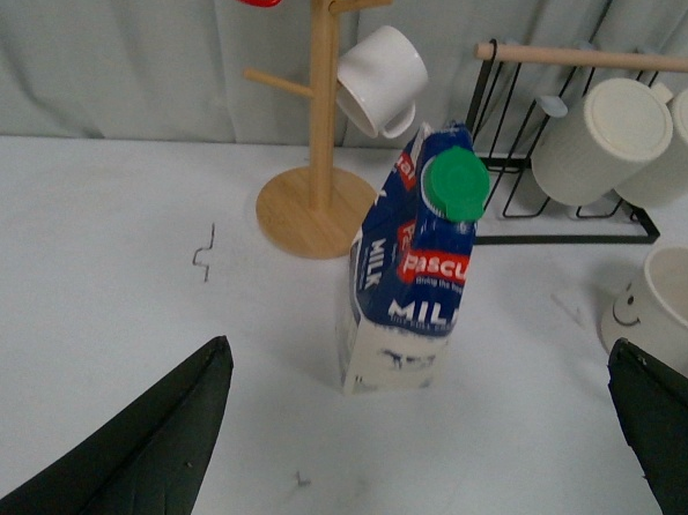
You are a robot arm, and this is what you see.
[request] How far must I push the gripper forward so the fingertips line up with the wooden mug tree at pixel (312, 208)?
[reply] 13.3 in
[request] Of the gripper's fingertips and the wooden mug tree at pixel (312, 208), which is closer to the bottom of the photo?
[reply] the gripper's fingertips
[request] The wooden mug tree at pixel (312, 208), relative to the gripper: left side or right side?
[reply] left
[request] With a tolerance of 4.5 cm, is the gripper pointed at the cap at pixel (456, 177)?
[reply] yes
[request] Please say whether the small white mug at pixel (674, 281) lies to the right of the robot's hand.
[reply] yes
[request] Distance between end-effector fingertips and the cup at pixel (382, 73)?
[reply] 12.3 in
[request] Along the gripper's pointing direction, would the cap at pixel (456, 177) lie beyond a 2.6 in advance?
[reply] yes
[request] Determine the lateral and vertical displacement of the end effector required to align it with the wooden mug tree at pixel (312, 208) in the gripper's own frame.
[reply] left 2.6 in, then down 5.1 in
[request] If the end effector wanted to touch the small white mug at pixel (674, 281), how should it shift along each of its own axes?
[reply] right 10.1 in, then down 6.2 in, then forward 9.9 in
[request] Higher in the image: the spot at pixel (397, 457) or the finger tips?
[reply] the finger tips
